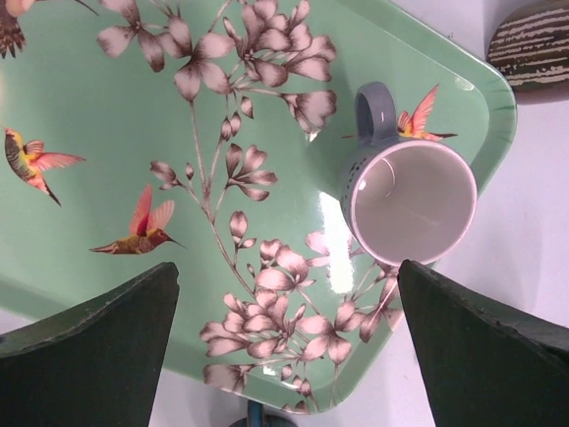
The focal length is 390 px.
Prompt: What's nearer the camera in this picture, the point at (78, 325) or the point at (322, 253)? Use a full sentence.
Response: In the comparison between the point at (78, 325) and the point at (322, 253), the closer to the camera is the point at (78, 325).

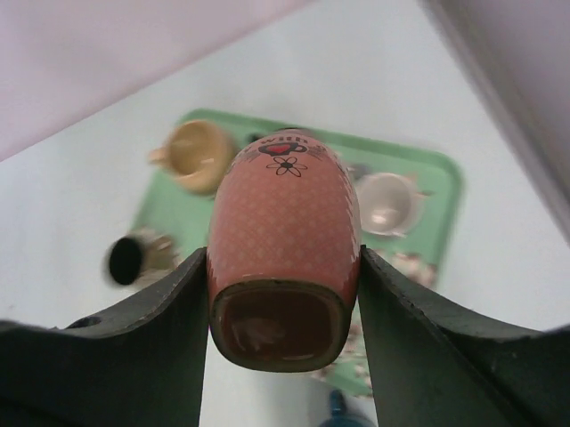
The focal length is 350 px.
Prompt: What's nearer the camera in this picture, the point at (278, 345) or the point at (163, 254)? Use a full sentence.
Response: In the comparison between the point at (278, 345) and the point at (163, 254), the closer to the camera is the point at (278, 345).

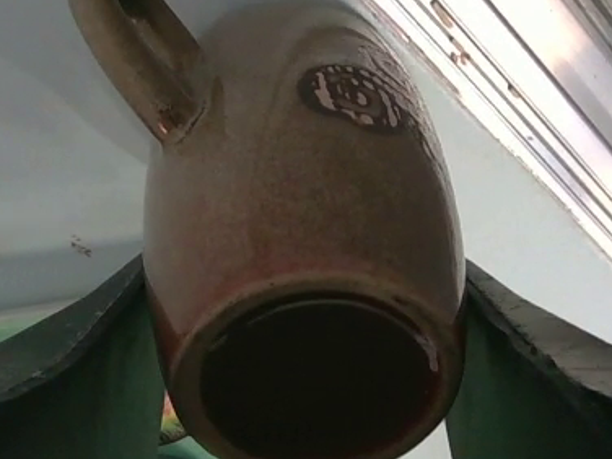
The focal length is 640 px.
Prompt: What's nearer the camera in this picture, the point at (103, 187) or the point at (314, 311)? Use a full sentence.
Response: In the comparison between the point at (103, 187) and the point at (314, 311), the closer to the camera is the point at (314, 311).

